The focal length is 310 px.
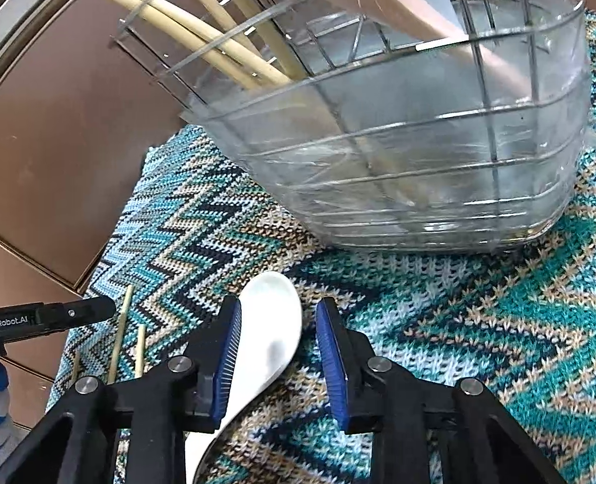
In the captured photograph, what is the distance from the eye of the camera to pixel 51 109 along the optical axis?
288 millimetres

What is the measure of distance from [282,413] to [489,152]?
0.13 m

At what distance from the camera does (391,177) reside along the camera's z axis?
90 millimetres

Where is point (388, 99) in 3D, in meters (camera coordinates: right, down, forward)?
(0.022, -0.033, 0.065)

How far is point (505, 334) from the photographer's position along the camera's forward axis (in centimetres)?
9.3

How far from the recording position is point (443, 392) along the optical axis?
0.237 ft

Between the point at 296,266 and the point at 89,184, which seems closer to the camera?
the point at 296,266

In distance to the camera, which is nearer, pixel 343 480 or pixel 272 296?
pixel 343 480

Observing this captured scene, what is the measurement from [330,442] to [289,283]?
79mm

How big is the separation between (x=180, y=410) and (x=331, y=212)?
88 millimetres

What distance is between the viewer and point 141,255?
0.26 meters

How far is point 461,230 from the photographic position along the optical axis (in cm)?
10.3

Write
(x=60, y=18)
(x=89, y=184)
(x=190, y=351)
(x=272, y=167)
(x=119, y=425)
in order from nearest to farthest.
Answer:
(x=119, y=425), (x=190, y=351), (x=272, y=167), (x=60, y=18), (x=89, y=184)

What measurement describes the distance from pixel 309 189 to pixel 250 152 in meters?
0.03

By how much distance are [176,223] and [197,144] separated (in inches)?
4.63

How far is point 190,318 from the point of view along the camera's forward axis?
0.18 metres

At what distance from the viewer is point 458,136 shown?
0.07 m

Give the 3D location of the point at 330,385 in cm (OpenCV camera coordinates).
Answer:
(1.0, 4.2, 8.4)

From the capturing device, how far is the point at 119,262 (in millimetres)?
281

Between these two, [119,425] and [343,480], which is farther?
[343,480]

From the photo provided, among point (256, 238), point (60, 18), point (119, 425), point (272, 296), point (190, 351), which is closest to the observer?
point (119, 425)

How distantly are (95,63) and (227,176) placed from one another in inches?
11.05

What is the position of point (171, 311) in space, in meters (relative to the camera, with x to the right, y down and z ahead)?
(-0.086, 0.049, 0.197)
